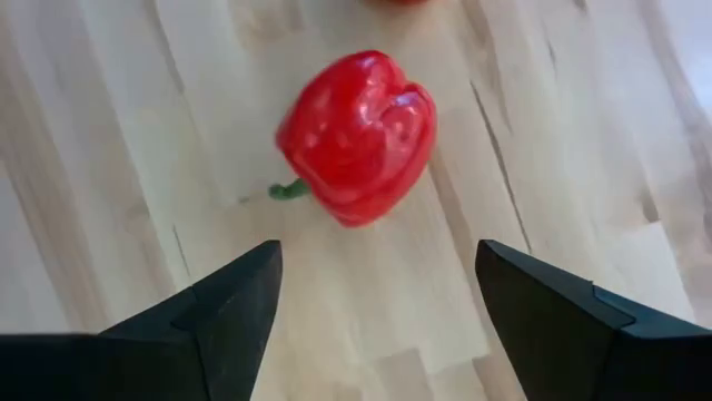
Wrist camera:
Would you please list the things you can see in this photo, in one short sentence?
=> I can see a red pepper with a green stem, part of another red object at the top edge, a light wooden surface and two dark gripper jaws.
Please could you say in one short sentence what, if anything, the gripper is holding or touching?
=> The gripper isn't holding or touching anything.
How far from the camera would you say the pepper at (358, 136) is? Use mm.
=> 161
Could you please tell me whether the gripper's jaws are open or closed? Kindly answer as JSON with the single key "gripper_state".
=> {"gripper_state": "open"}
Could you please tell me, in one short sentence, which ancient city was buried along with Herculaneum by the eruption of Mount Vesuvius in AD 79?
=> The city of Pompeii was buried by that eruption.
